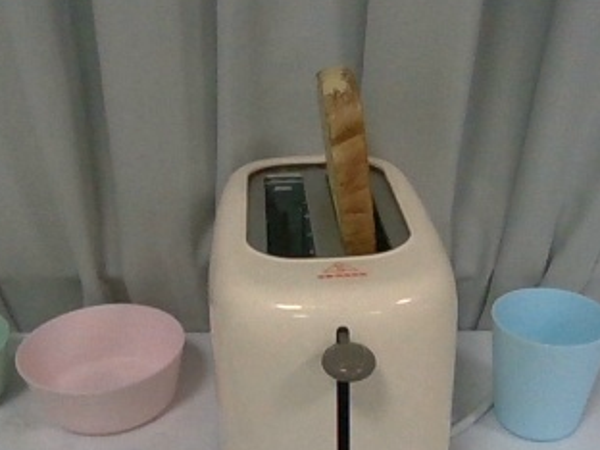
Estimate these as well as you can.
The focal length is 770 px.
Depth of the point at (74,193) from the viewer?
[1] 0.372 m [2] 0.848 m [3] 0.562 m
3
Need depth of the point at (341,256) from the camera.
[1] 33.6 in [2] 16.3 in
2
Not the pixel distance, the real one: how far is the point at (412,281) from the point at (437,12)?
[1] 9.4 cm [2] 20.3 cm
2
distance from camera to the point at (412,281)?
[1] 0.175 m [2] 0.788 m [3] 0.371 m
3
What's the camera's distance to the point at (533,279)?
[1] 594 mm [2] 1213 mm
1
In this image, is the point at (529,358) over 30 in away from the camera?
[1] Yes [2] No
2
